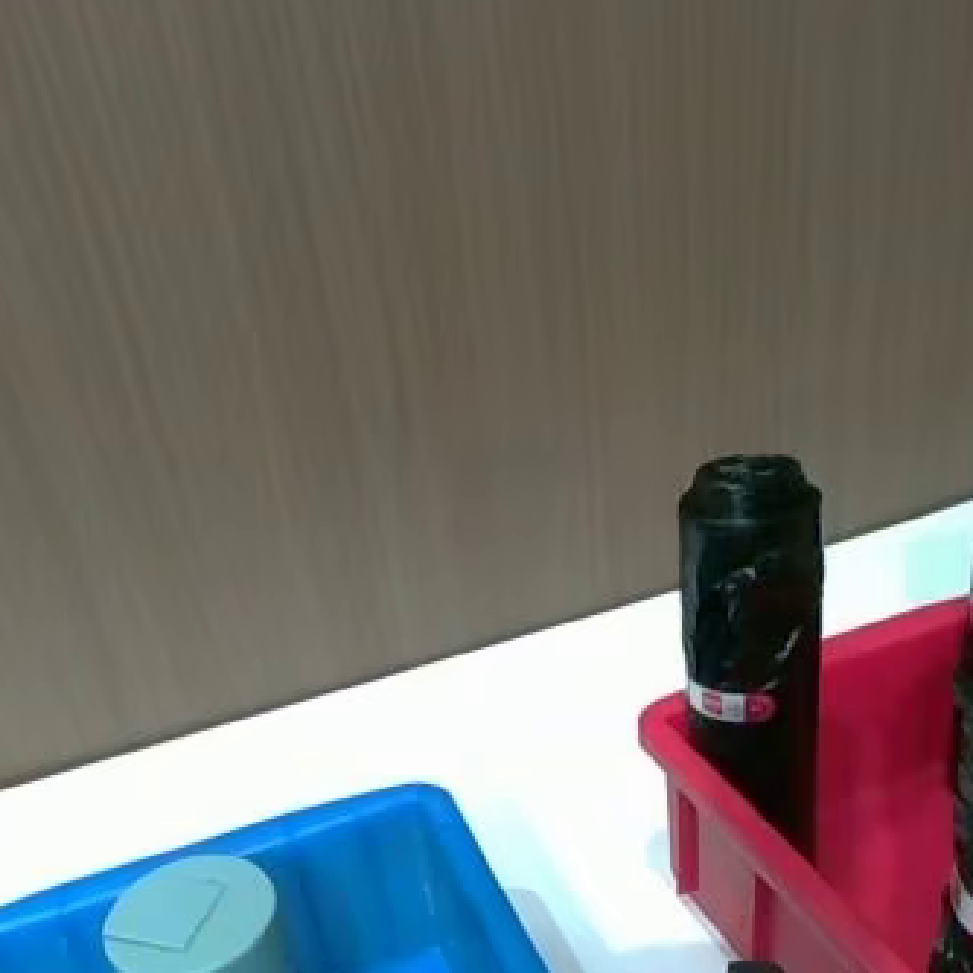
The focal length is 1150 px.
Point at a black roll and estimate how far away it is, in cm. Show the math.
Pixel: (753, 505)
Opposite edges: (686, 655), (820, 655)
Apparent size = 820 - 686 = 134 px
Physical size ~ 4.0 cm
Distance from the camera = focal length * physical size / apparent size = 1150 * 4.0 / 134 = 34.3 cm
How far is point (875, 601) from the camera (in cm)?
57.1
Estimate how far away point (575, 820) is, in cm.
46.0
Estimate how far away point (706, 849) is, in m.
0.39
